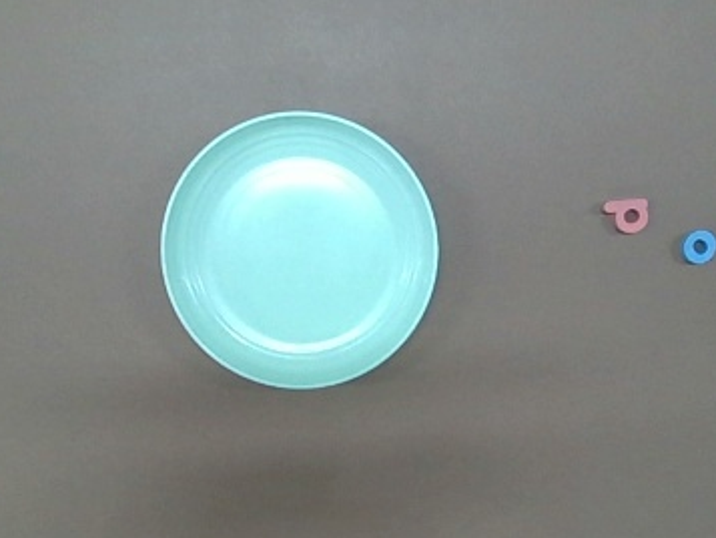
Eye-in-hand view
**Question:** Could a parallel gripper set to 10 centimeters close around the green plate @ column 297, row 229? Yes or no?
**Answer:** No.

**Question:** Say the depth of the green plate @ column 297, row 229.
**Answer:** About 57.2 centimeters.

